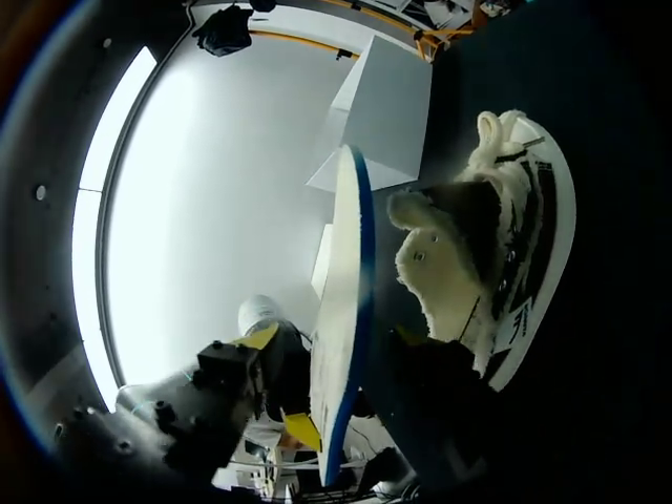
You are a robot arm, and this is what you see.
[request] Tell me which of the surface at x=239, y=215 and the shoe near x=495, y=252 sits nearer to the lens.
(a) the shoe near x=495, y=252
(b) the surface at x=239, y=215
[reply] (a)
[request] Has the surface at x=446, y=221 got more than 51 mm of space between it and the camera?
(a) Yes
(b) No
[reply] (a)
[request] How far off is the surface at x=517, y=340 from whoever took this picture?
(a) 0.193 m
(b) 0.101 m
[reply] (b)
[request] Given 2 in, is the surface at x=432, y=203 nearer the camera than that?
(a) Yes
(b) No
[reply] (b)
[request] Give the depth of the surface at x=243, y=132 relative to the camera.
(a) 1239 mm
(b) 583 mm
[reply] (a)
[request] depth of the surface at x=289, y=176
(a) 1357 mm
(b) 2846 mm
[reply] (a)
